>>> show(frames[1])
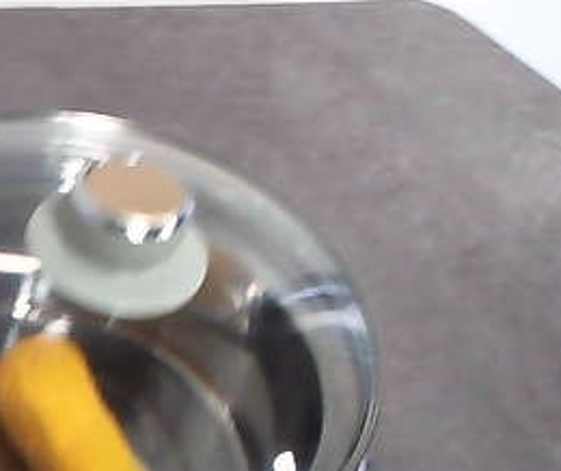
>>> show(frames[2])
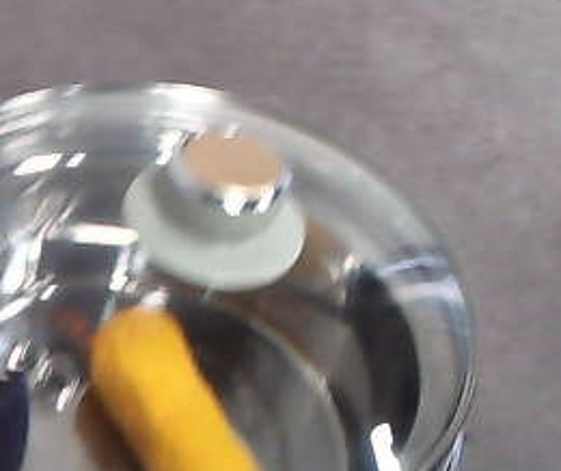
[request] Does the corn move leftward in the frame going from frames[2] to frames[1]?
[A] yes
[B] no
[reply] [A]
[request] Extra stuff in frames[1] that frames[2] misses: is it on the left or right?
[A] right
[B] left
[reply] [A]
